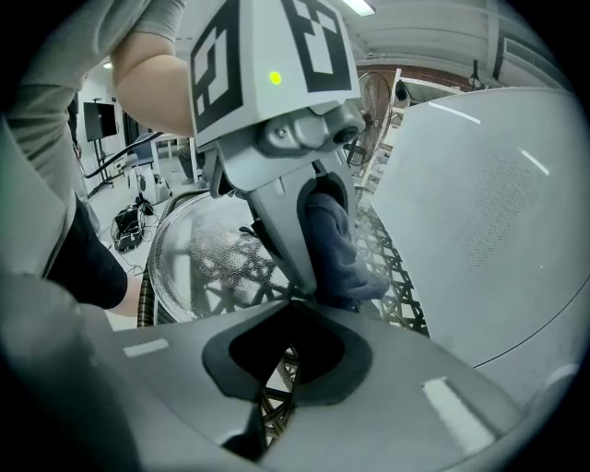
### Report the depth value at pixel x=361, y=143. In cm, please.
192.6 cm

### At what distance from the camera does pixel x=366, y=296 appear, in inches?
4.7 in

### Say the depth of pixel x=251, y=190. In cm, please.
8.6 cm

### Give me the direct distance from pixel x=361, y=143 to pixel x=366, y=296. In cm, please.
258.7 cm

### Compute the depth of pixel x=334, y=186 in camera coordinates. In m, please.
0.131 m

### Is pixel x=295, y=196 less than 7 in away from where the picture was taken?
yes

